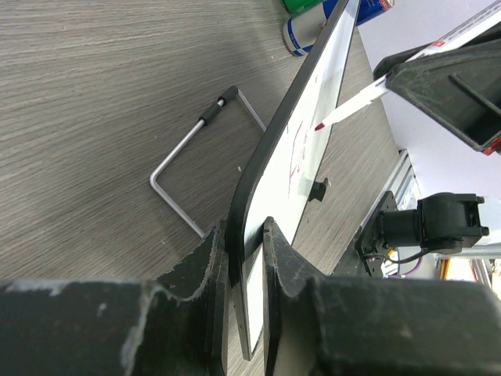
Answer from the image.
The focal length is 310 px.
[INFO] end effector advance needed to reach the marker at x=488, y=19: 10.0 centimetres
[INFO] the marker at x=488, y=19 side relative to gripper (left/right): right
